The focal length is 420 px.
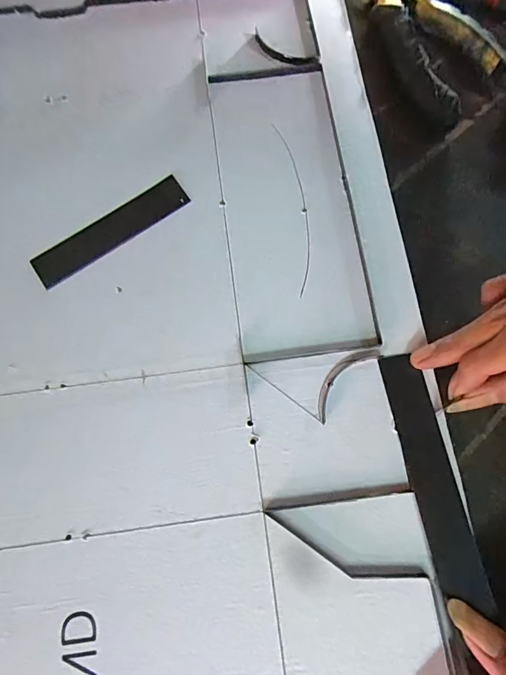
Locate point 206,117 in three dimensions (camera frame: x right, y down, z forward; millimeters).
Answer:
(-32, -150, 284)

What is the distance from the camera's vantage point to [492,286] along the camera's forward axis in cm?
22.4

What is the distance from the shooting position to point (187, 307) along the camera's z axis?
0.822ft

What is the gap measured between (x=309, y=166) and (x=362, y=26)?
0.13 meters

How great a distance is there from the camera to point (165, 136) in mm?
283

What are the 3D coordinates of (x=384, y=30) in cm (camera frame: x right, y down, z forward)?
(9.7, -22.6, 30.7)

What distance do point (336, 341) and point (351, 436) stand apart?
0.06m

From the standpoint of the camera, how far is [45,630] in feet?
0.69

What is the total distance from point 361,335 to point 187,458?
0.400ft

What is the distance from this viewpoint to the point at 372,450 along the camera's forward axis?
9.04 inches

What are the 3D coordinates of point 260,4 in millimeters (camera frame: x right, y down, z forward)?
(6, -248, 310)

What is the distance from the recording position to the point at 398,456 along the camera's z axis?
0.748ft

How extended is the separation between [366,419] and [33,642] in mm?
205

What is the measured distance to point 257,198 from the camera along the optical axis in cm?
27.0

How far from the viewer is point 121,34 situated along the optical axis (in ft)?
0.99

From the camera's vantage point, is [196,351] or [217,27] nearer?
[196,351]

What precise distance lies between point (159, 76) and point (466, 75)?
0.746 ft

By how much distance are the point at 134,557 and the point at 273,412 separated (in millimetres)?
105

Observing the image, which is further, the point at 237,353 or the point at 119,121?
the point at 119,121

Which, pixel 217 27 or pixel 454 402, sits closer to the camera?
pixel 454 402

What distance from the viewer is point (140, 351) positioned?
24.4 cm
